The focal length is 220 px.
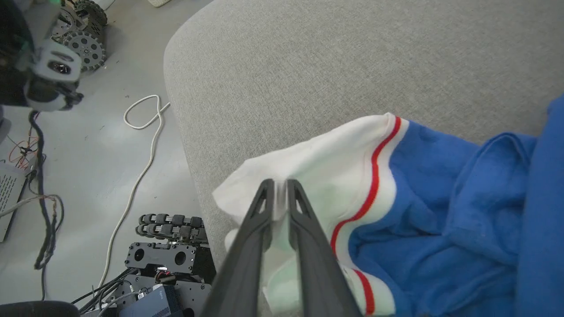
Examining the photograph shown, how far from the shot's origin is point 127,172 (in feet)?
2.669

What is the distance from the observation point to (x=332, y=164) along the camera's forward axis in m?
0.137

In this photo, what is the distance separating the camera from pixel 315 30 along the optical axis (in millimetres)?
240

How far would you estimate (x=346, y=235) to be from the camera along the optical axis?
14.8 centimetres

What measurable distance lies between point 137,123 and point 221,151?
87.1 cm

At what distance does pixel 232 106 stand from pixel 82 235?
91.2 cm

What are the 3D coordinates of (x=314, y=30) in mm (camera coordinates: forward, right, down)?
(240, 39, -142)

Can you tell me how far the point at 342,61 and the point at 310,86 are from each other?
3.9 cm

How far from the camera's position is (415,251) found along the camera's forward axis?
0.448ft

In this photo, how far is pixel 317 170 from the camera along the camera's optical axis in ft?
0.439

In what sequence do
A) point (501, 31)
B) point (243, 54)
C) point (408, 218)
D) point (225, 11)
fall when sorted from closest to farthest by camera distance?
point (408, 218)
point (501, 31)
point (243, 54)
point (225, 11)

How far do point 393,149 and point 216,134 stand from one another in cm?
17.4

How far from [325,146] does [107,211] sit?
933 millimetres

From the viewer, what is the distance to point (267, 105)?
0.728ft

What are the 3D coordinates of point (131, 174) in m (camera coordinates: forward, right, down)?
(0.805, -0.549, 0.061)

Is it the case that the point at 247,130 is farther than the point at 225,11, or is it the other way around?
the point at 225,11

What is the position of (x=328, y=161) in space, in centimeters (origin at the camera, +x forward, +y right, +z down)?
(13.5, 3.0, 0.2)

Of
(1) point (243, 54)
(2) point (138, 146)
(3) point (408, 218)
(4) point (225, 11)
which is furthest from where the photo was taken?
(2) point (138, 146)

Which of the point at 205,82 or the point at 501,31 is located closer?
the point at 501,31

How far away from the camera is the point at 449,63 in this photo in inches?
6.88

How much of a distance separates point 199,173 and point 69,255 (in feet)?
2.981

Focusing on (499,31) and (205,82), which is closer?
(499,31)

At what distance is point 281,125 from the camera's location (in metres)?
0.206
